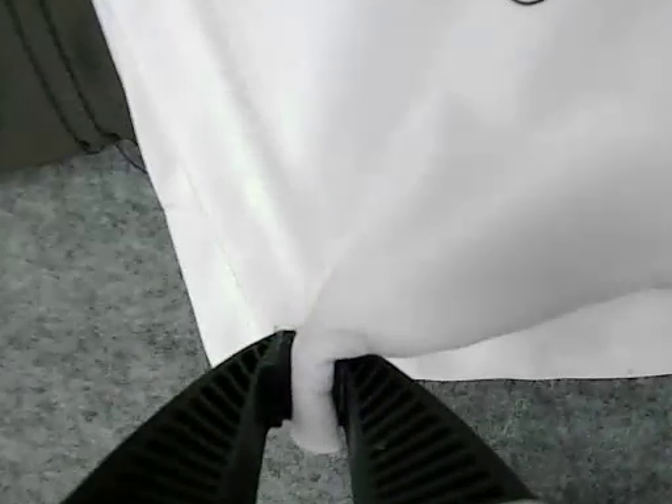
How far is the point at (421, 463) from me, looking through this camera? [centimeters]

Approximately 9.2 cm.

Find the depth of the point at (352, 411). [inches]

Approximately 4.2 in.

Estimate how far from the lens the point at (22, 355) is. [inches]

Approximately 6.5 in.

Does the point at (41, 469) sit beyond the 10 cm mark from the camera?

Yes.

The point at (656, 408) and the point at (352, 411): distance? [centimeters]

Approximately 10.6 cm.

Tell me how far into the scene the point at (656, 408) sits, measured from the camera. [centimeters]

Approximately 16.8 cm.

